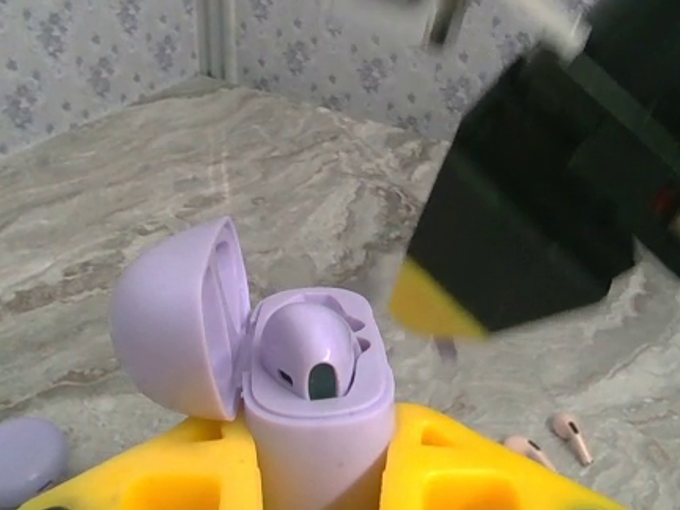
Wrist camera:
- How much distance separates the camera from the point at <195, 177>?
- approximately 60.2 cm
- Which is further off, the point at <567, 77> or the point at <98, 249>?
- the point at <98, 249>
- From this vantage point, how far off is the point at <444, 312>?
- approximately 16.5 cm
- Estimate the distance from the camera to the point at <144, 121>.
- approximately 69.5 cm
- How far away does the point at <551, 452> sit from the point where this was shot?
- approximately 37.6 cm
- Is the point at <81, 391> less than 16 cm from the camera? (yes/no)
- no
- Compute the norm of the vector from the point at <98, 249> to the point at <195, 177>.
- approximately 14.1 cm
